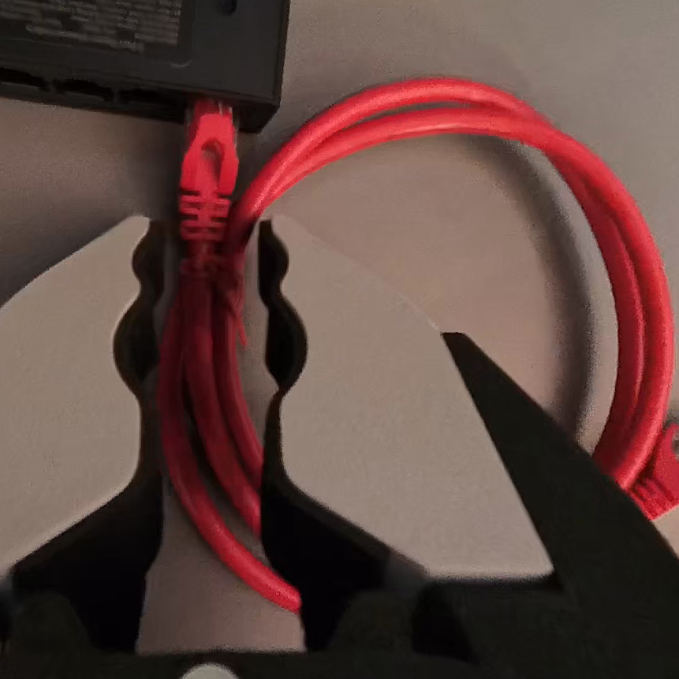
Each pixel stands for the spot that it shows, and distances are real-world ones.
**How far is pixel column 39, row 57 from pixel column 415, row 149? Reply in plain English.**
The vector from pixel column 39, row 57 to pixel column 415, row 149 has a length of 0.094 m.

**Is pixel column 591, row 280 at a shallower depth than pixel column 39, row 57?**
no

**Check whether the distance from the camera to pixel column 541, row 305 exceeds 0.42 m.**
no

